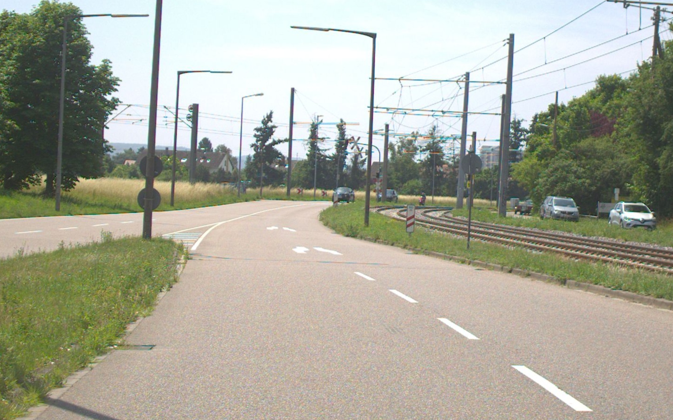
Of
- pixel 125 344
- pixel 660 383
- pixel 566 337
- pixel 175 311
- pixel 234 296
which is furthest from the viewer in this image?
pixel 234 296

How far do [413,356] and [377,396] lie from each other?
3.21 m

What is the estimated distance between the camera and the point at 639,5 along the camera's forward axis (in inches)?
1407

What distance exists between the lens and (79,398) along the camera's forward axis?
1183cm

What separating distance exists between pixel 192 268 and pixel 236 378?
1576cm

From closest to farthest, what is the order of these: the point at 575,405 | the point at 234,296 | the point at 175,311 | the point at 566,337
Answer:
the point at 575,405 → the point at 566,337 → the point at 175,311 → the point at 234,296

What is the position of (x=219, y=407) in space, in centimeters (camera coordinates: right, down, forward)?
(-83, 139, 1142)

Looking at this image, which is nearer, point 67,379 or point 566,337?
point 67,379

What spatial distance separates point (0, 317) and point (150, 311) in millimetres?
3833

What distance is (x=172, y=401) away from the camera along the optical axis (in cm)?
1164

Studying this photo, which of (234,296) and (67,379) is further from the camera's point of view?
(234,296)

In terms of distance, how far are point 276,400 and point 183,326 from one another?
20.9 ft

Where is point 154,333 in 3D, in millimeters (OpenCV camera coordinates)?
(-1965, 1321, 17418)

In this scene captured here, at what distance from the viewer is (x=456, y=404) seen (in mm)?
11719

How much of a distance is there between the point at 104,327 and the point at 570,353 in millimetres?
4683

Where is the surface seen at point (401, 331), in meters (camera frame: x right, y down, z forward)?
(0.74, 1.36, 18.18)

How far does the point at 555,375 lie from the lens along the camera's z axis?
1381 centimetres

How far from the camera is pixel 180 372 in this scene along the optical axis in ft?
44.8

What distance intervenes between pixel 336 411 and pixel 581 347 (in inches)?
231

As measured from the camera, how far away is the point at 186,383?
42.1 feet

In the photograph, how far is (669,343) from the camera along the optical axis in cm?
1728

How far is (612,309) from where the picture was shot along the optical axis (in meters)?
22.5

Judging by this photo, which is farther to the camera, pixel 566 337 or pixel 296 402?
pixel 566 337
